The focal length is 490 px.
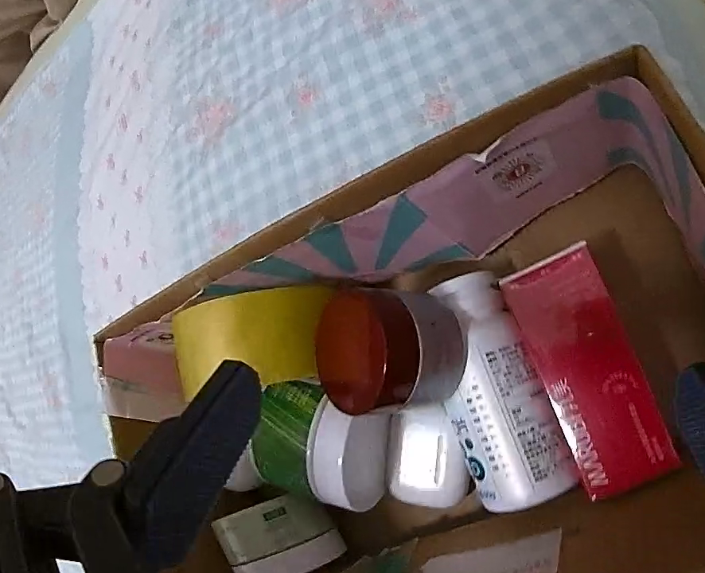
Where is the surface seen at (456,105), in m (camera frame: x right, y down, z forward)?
(0.055, -0.100, 0.252)

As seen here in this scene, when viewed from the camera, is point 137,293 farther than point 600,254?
Yes

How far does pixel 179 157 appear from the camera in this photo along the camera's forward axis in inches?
14.80

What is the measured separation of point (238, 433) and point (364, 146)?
0.214 m

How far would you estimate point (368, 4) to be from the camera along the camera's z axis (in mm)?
291

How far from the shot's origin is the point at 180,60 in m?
0.396

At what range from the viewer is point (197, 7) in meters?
0.397

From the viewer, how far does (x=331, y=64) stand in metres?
0.300

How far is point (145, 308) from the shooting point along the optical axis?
0.773 ft

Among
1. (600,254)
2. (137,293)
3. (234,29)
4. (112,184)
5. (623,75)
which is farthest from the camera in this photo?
(112,184)

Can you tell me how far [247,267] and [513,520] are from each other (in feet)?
0.538

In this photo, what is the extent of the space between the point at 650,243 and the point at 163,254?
1.126ft

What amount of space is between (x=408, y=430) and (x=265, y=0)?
0.337 m

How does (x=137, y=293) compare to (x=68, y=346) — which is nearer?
(x=137, y=293)

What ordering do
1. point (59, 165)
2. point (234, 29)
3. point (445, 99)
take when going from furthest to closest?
point (59, 165)
point (234, 29)
point (445, 99)

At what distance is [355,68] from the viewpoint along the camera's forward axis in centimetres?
29.0

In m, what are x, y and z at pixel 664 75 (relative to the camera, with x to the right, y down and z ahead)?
(0.091, -0.063, 0.114)

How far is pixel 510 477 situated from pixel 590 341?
6.5cm

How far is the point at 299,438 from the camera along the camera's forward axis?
0.213 meters

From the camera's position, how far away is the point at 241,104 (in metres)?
0.342

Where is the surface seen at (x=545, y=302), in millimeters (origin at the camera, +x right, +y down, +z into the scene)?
(76, 7, 182)

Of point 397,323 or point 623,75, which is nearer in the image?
point 623,75

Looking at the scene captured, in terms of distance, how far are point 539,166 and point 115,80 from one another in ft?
1.570
